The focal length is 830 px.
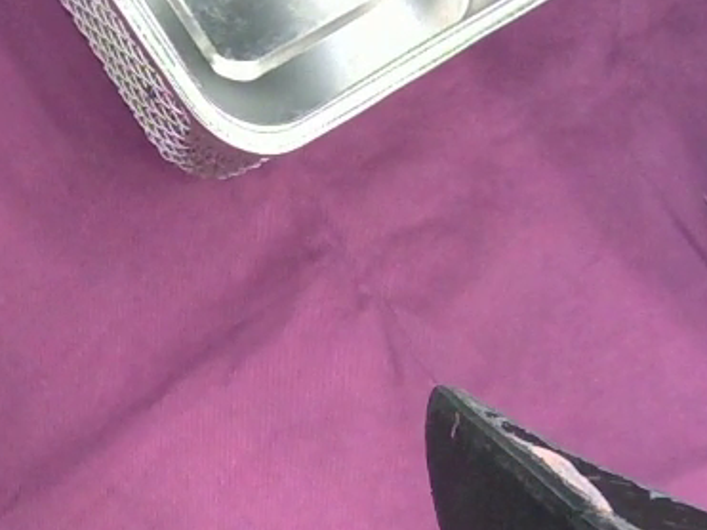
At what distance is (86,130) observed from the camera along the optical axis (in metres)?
0.29

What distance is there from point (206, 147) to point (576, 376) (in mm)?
188

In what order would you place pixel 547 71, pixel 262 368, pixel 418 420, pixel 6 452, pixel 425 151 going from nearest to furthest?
1. pixel 6 452
2. pixel 262 368
3. pixel 418 420
4. pixel 425 151
5. pixel 547 71

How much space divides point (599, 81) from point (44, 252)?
0.25 meters

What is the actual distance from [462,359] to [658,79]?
0.16m

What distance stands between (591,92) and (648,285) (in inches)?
3.42

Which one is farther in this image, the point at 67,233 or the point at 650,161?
the point at 650,161

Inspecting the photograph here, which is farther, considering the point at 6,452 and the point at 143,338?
the point at 143,338

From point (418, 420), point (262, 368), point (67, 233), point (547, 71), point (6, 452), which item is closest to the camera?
point (6, 452)

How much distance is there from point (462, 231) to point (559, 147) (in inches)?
2.44

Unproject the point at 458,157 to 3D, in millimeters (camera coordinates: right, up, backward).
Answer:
(41, 44, -355)

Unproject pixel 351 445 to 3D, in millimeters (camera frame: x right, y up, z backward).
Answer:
(-2, -68, -314)

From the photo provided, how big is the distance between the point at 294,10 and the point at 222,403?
0.15 m

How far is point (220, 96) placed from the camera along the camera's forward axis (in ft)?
1.02

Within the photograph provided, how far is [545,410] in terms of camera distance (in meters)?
0.35

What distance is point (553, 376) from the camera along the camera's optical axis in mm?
354

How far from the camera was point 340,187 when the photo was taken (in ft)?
1.08

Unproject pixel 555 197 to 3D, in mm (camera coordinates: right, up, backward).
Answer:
(82, 28, -370)

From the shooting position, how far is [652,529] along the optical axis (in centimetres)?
9.1

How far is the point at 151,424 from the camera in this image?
0.28 meters

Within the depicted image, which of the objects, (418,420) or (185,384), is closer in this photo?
(185,384)

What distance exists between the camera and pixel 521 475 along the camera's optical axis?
0.358 ft

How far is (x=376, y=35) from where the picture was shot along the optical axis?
0.34 metres
